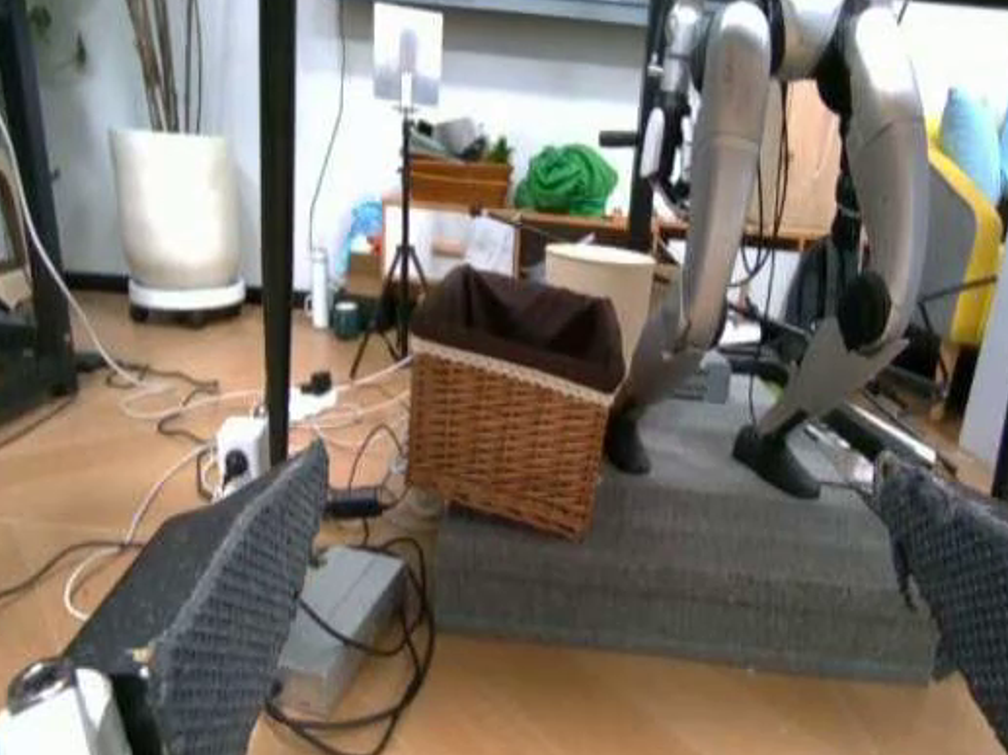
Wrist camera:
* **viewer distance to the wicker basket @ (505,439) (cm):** 94.2
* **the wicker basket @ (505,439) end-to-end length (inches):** 11.4
